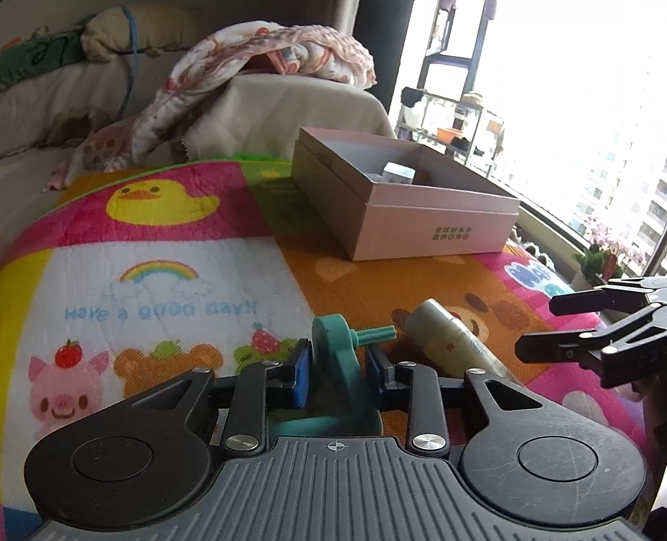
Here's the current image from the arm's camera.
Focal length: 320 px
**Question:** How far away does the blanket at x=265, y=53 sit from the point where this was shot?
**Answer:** 39.9 cm

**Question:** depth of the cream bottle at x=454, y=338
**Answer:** 16.2 cm

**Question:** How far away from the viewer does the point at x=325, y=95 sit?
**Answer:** 43.6 cm

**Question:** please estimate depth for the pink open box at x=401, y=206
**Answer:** 23.9 cm

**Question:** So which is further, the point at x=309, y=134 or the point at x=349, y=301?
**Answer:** the point at x=309, y=134

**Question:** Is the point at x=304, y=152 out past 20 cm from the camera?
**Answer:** yes

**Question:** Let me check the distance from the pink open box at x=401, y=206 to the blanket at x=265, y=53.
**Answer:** 36.6 cm

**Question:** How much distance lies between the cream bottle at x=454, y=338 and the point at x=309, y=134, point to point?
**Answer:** 27.1 cm

